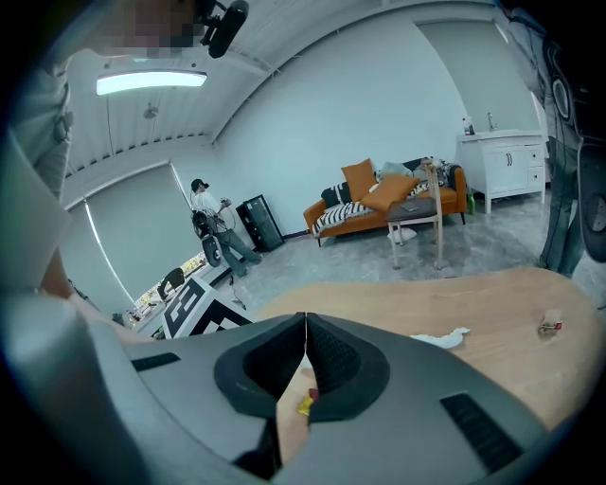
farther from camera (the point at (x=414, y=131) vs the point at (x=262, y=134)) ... point at (x=262, y=134)
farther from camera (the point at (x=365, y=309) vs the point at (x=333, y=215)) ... point at (x=333, y=215)
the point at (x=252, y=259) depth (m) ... 2.31
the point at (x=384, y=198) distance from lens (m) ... 1.15
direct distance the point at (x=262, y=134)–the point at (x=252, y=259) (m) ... 2.15
